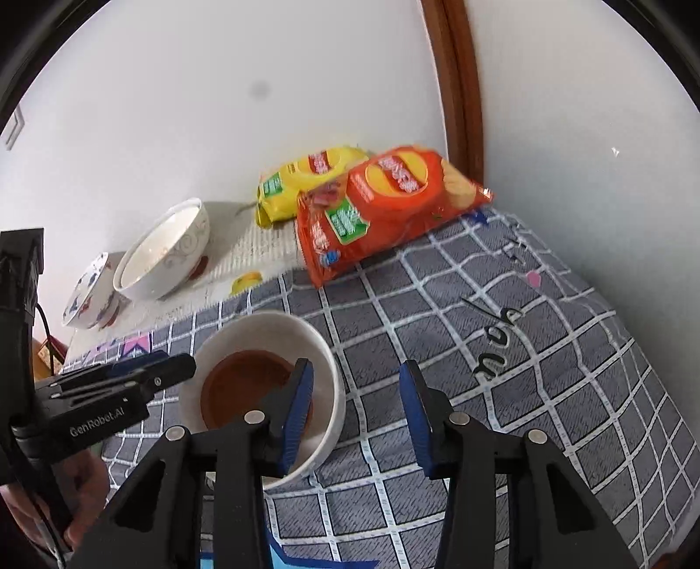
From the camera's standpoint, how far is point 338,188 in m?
0.25

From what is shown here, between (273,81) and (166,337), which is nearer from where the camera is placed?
(166,337)

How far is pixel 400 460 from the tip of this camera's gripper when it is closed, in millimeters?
78

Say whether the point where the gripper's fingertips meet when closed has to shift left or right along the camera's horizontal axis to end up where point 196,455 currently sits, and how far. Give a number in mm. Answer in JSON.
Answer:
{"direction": "left", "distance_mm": 47}

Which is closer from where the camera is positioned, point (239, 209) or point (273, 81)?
point (273, 81)

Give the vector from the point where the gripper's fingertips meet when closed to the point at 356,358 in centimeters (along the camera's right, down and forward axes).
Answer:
(0.0, 0.9, 7.3)

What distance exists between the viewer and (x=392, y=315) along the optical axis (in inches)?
8.57

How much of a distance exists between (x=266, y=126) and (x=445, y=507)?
0.50m

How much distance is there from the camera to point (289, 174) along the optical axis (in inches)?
13.24

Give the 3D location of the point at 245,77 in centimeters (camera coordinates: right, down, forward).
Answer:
(-16.7, -33.3, 28.0)

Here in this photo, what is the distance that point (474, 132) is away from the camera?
0.38 metres

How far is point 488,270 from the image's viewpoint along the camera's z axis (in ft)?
0.72

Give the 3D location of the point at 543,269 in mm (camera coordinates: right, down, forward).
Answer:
(179, -27, 212)

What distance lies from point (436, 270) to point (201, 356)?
8.40 inches

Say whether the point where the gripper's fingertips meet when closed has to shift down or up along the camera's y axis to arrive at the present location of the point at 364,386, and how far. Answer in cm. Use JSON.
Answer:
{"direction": "down", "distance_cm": 2.8}

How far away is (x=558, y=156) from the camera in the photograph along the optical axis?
0.24 m

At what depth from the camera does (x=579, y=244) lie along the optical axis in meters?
0.27

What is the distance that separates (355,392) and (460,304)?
111 millimetres

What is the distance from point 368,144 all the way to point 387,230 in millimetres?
274

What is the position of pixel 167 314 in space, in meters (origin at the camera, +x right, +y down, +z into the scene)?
(-0.252, 0.021, 0.298)

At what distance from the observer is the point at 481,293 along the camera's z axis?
0.686 ft

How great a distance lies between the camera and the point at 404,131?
16.17 inches

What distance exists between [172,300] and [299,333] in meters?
0.26

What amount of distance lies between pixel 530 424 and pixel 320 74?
0.49 meters

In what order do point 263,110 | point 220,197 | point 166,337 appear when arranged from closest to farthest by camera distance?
point 166,337
point 263,110
point 220,197

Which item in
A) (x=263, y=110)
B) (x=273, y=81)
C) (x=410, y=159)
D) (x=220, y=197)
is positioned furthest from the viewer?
(x=220, y=197)

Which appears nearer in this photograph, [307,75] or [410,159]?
[410,159]
